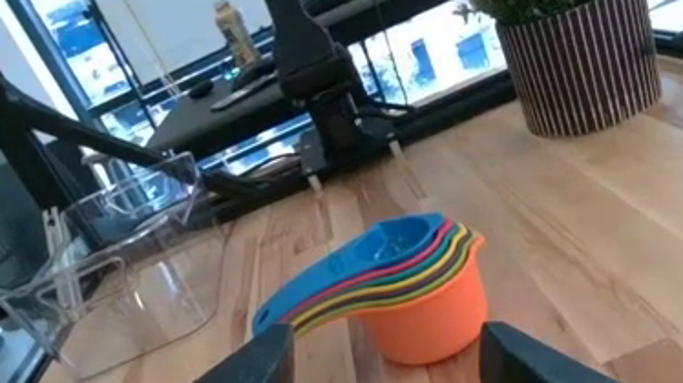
(1) Between the spot at column 530, row 46 and the spot at column 404, row 301, which is further from where the shot was taken?
Solution: I'd go with the spot at column 530, row 46.
(2) How far is the spot at column 404, row 301 to the spot at column 84, row 179?
Solution: Roughly 54.9 cm.
(3) For this image, determine the depth of the spot at column 156, row 367.
Solution: Around 49.5 cm.
